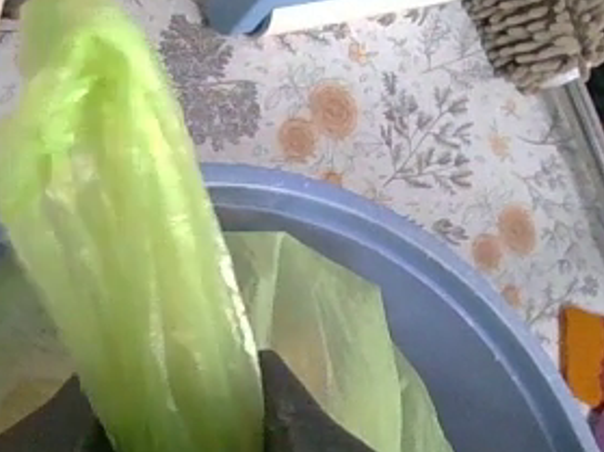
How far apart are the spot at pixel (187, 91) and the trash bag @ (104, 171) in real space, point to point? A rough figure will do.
43 centimetres
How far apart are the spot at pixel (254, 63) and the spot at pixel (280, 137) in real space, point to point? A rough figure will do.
5 centimetres
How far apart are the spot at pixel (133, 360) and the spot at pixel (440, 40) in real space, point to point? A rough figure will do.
60 centimetres
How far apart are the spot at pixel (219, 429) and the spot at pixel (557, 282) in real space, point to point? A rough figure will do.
61 centimetres
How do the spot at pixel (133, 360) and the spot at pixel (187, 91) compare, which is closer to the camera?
the spot at pixel (133, 360)
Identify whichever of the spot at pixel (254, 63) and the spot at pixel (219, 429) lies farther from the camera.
the spot at pixel (254, 63)
